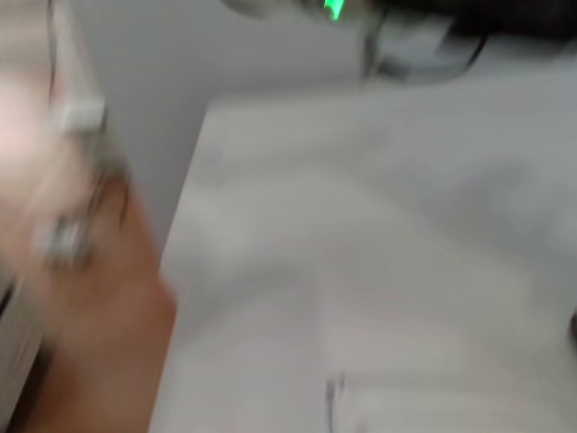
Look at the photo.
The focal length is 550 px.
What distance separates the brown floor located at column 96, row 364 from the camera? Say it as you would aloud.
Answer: one thousand one hundred ninety-one millimetres
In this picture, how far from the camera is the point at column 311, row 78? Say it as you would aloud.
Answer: seven hundred thirty-three millimetres
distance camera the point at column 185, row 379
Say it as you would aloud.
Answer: three hundred forty-five millimetres
